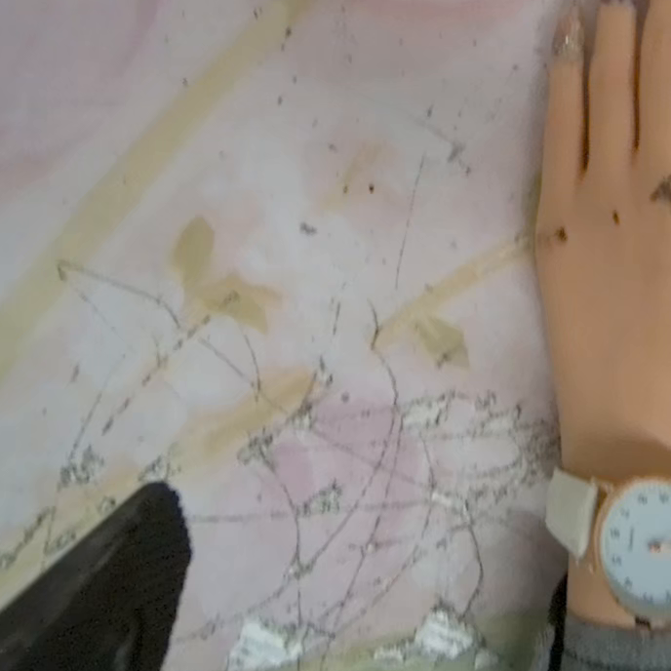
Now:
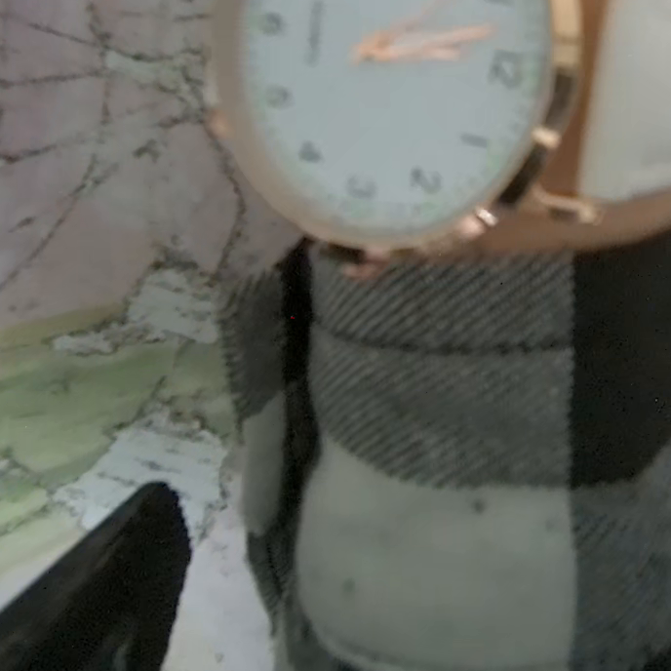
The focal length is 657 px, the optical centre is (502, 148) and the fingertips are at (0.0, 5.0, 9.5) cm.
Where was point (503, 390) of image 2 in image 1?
out of view
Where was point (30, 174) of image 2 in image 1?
[384, 554]
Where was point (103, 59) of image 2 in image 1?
[431, 495]
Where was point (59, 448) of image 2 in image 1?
out of view
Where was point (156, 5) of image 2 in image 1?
[459, 469]
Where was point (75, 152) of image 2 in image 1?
[408, 543]
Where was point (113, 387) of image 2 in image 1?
out of view
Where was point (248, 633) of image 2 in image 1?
out of view
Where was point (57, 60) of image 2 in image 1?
[410, 495]
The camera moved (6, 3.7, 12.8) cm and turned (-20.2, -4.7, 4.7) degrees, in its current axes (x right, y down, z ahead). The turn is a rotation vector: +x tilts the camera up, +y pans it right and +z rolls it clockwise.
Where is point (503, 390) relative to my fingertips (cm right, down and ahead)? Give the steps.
Same point in image 1: out of view, so can't triangulate
Estimated depth ~ 6.9 cm
Right of the camera ~ 0.0 cm
Down from the camera ~ 2.4 cm
Offset = (right, down, depth) - fingertips = (0.0, 2.4, 6.9) - (0.0, 5.0, 9.5) = (0.0, -2.6, -2.6) cm
Between the fingers? no
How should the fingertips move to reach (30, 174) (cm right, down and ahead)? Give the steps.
Same point in image 1: (384, 554)
Lens distortion: small
Corrected for the turn = (384, 554) rotated by (20.2, 4.7, -4.7) degrees = (471, 285)
Parallax in x = 471 - 30 = 441 px
Pixels from centre = 471 - 502 = -31 px
Depth = (focal length * move right - pixels from centre * move ahead) / parallax = (657 * 6 - (-31) * 12.8) / 441 = (3942 - (-396.8)) / 441 = 4338.8 / 441 = 9.8 cm
Right of the camera = (x - centre x) * depth / focal length = (30 - 502) * 9.8 / 657 = -7.0 cm
Down from the camera = (y - centre y) * depth / focal length = (174 - 148) * 9.8 / 657 = 0.4 cm
Offset = (right, down, depth) - fingertips = (-7.0, 0.4, 9.8) - (0.0, 5.0, 9.5) = (-7.0, -4.6, 0.3) cm
Between the fingers? no
